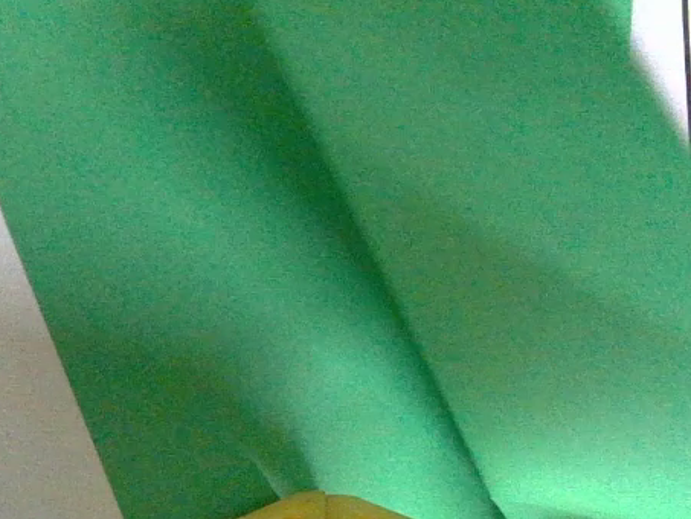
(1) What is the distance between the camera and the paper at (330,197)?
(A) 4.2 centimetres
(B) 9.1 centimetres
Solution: (B) 9.1 centimetres
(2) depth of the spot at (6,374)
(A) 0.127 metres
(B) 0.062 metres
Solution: (B) 0.062 metres
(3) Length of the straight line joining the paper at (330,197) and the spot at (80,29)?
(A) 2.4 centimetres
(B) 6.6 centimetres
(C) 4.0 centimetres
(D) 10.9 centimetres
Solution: (C) 4.0 centimetres
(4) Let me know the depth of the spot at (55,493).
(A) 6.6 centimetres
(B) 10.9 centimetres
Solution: (A) 6.6 centimetres
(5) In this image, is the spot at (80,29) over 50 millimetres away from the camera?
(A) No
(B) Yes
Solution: (B) Yes
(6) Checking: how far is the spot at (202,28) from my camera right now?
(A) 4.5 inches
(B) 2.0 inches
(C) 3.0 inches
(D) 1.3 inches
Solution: (C) 3.0 inches
